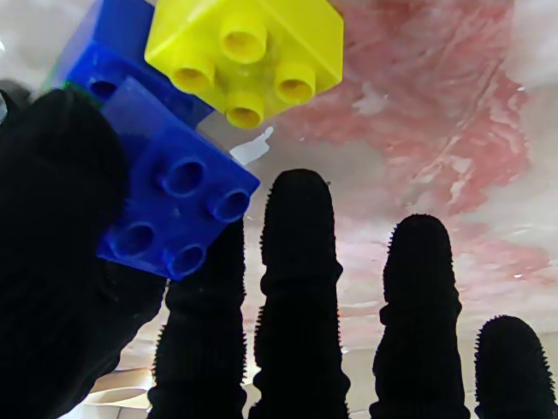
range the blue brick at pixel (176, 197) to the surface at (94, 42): 1.4 in
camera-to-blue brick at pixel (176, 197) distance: 3.9 in
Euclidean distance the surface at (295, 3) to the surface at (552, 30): 2.8 in
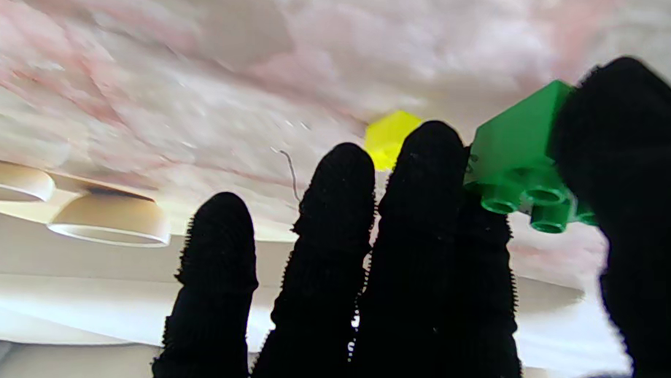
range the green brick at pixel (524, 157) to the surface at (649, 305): 2.0 in
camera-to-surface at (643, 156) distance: 2.4 in
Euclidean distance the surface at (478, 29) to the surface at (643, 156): 3.8 in
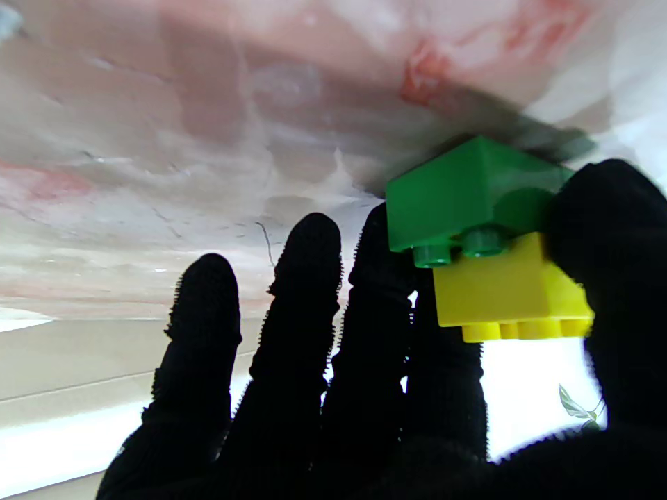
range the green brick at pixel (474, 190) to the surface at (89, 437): 17.1 in
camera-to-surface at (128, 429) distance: 15.1 in
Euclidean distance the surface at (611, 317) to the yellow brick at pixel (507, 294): 0.9 in
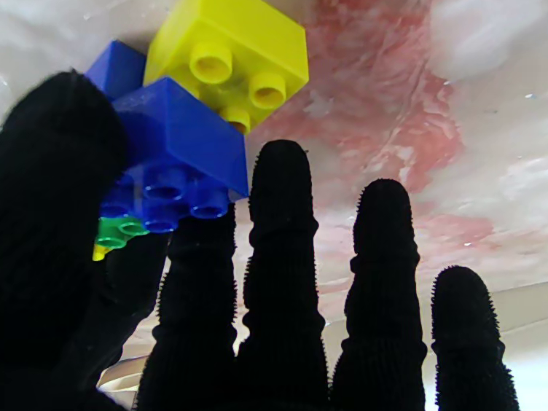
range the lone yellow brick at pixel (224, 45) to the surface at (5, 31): 2.6 in
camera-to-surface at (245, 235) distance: 9.7 in
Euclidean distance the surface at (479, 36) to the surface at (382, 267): 3.0 in
